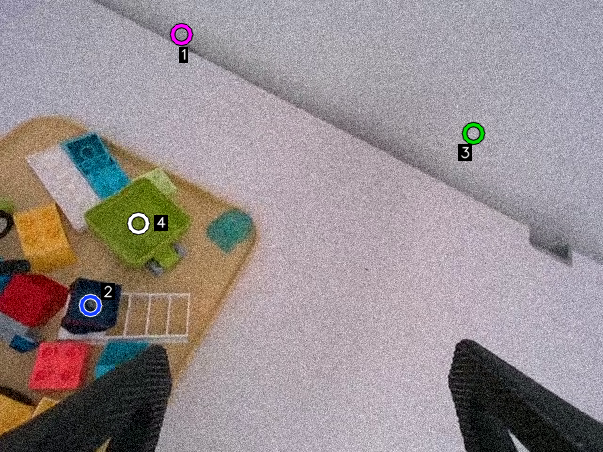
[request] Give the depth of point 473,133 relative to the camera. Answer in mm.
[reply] 464
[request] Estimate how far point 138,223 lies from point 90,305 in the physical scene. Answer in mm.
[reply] 90
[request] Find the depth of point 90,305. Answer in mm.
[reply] 271
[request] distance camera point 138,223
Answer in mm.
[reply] 336
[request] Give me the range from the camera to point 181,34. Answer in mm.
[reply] 520
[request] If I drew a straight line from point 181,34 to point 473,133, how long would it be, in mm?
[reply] 424
